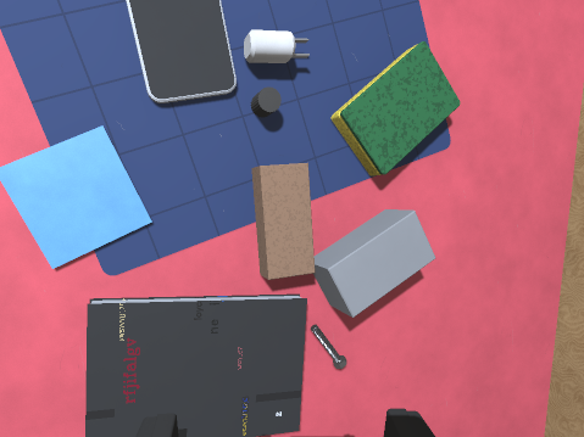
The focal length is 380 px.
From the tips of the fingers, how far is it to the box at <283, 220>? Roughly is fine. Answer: around 23 cm
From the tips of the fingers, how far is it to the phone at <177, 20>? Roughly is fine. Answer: around 31 cm
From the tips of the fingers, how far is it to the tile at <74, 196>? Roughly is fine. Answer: around 26 cm
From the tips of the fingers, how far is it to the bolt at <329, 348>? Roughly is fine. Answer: around 27 cm
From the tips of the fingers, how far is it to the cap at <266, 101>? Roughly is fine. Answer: around 27 cm
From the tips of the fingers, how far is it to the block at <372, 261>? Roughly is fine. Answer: around 25 cm
